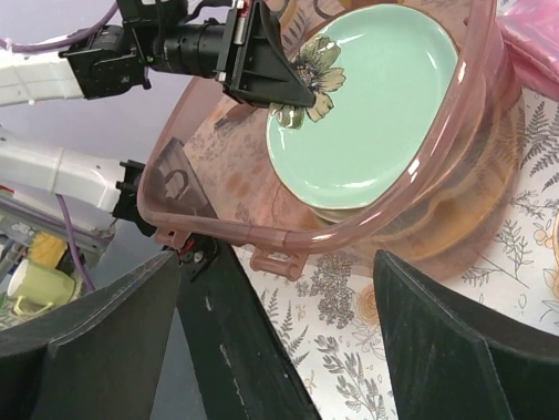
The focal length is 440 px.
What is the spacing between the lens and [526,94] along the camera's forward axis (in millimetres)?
402

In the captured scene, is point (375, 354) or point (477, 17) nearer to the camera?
point (477, 17)

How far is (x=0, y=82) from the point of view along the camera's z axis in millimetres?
479

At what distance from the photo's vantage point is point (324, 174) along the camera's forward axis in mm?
410

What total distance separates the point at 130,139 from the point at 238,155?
1.053 ft

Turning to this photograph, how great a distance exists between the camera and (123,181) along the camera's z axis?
609 mm

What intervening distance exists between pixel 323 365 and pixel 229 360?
5.55 inches

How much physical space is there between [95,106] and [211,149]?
0.867 feet

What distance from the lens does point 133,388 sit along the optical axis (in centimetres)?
10.3

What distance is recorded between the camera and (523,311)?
12.67 inches

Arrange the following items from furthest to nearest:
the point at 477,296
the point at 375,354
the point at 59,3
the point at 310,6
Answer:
the point at 59,3 > the point at 310,6 > the point at 375,354 > the point at 477,296

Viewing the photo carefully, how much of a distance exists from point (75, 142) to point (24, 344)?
3.021ft

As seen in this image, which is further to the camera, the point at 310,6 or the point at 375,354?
the point at 310,6

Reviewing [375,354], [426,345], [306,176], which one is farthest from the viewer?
[306,176]

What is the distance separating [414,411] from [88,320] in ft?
0.253

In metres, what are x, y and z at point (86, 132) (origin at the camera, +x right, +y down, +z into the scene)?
(-0.396, -0.159, 0.887)

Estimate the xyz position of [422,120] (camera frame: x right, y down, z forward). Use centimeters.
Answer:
(11.9, -7.5, 36.1)

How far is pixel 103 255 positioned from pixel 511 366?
3.263 ft

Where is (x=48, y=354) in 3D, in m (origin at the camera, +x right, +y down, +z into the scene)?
(-0.035, 0.022, 0.066)

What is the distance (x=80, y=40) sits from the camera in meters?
0.476

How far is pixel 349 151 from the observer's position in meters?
0.404

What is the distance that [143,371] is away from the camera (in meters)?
0.111

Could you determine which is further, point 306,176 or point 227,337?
point 227,337
